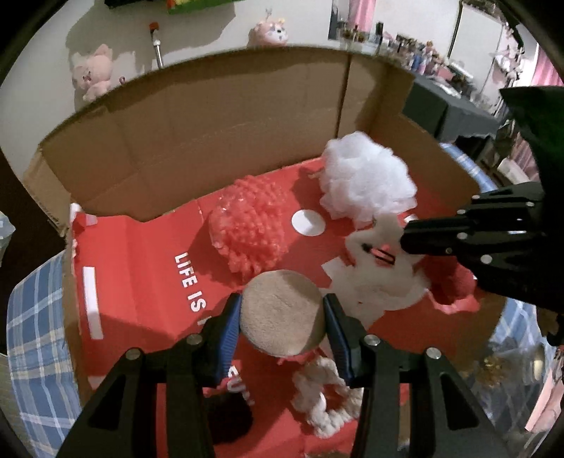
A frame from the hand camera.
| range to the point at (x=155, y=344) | 12.8 cm. |
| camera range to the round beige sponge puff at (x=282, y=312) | 10.7 cm. |
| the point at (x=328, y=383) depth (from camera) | 10.9 cm. |
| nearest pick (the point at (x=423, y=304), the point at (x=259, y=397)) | The point at (x=259, y=397). |
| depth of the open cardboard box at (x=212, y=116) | 14.7 cm. |
